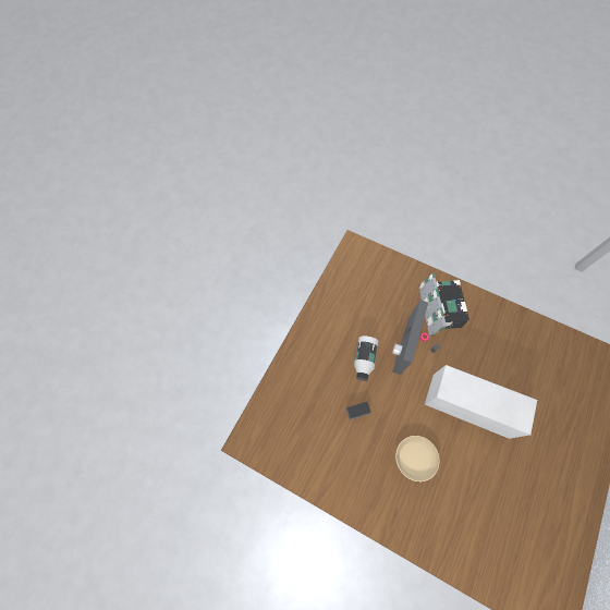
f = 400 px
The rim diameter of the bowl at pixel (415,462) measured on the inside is 10 centimeters.
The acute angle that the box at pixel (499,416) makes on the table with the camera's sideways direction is 23 degrees.
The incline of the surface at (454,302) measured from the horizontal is 0 degrees.
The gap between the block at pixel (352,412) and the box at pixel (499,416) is 14 centimeters.
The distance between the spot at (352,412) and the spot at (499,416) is 32 centimeters.
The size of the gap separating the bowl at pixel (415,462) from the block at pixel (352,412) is 9 centimeters.
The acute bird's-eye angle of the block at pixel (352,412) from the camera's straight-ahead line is 75 degrees.
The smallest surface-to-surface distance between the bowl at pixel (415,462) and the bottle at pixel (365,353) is 16 centimeters.
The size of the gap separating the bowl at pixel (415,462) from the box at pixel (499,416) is 8 centimeters.
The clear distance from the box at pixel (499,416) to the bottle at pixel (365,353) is 15 centimeters.
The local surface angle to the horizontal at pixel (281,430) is 0 degrees.
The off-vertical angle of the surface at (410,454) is 90 degrees.
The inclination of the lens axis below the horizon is 67 degrees.
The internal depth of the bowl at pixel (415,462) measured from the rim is 2 centimeters.
